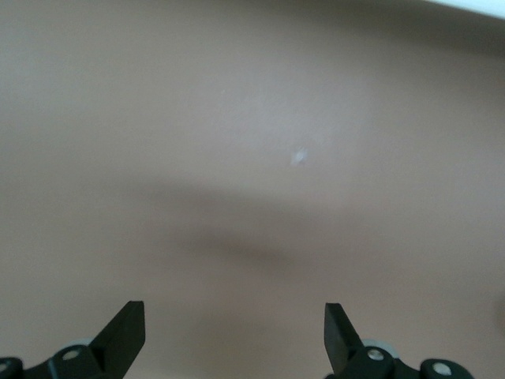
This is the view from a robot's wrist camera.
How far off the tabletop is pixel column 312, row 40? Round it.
0.00 metres.

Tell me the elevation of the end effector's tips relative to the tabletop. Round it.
0.35 metres.

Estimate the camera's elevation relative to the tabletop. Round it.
0.50 metres.

